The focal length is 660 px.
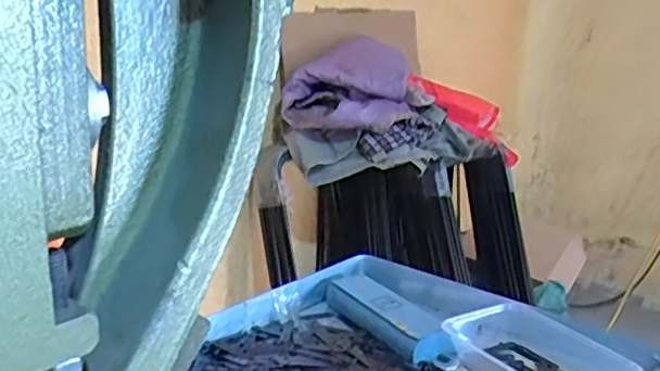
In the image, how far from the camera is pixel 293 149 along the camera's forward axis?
5.012 feet

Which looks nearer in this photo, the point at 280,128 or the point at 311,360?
the point at 311,360

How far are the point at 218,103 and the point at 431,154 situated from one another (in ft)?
4.641

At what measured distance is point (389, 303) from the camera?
70.4 centimetres

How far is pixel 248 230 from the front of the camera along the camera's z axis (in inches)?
65.79

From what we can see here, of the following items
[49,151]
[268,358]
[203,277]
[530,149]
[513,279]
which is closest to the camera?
[49,151]

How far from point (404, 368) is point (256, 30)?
1.558ft

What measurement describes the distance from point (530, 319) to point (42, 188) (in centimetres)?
59.7

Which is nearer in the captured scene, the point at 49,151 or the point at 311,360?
the point at 49,151

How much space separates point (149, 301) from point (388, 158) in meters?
1.325

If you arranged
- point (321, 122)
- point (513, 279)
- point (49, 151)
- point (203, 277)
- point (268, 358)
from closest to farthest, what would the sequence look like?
point (49, 151), point (203, 277), point (268, 358), point (321, 122), point (513, 279)

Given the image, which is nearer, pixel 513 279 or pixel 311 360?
pixel 311 360

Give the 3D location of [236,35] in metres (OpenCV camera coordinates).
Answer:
(-0.031, -0.050, 0.219)

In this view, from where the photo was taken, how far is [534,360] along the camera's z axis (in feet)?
2.125

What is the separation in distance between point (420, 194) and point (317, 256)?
1.378ft

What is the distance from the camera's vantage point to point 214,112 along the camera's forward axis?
0.222m

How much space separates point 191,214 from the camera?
215 mm

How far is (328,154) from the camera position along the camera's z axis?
5.047ft

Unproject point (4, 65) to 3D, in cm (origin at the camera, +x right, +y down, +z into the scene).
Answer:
(-7.6, -2.8, 15.4)

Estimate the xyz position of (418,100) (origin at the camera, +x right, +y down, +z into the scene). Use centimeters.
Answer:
(20.7, -19.9, 153.7)

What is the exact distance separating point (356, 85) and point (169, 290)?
53.07 inches

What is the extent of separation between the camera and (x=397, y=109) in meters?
1.512

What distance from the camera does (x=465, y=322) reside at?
0.674 metres
